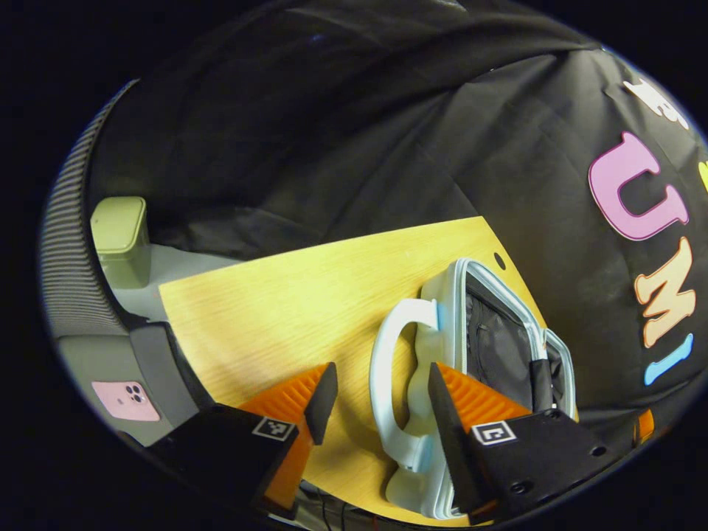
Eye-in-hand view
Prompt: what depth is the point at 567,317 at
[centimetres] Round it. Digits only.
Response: 49

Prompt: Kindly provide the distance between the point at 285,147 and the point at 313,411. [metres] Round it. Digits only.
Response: 0.63

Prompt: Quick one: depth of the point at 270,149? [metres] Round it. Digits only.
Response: 0.51

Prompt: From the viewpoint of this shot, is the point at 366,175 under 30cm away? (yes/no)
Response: no

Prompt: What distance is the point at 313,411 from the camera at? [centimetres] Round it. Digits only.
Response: 9

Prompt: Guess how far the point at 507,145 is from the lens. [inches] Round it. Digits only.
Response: 20

